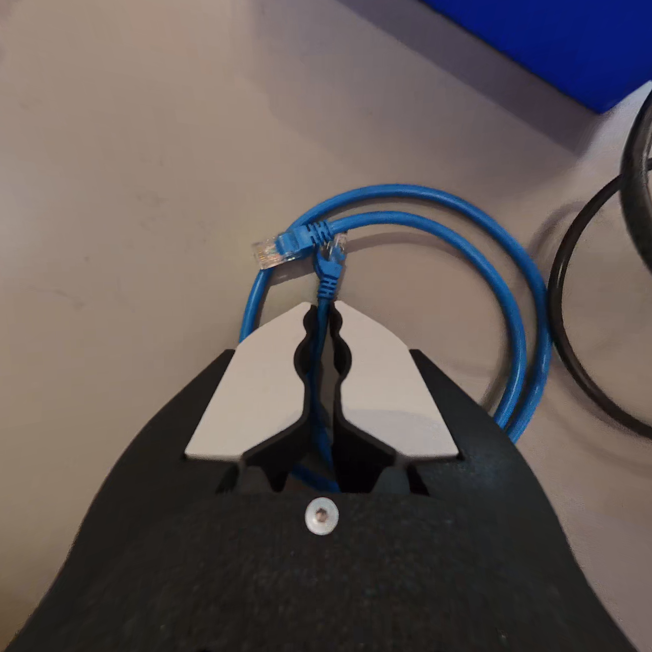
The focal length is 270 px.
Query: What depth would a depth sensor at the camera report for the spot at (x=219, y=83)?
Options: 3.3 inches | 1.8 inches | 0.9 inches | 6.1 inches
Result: 6.1 inches
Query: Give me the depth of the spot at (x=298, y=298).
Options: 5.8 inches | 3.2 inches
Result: 5.8 inches
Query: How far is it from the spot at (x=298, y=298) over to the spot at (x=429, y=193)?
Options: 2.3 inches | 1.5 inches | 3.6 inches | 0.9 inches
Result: 3.6 inches
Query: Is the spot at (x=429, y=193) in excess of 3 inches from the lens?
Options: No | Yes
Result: Yes
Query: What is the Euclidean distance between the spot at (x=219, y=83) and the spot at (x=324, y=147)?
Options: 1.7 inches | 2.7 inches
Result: 2.7 inches
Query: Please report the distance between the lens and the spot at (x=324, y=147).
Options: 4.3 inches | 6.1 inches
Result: 6.1 inches
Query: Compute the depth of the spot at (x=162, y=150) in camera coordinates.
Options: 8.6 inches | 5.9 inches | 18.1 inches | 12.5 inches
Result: 5.9 inches
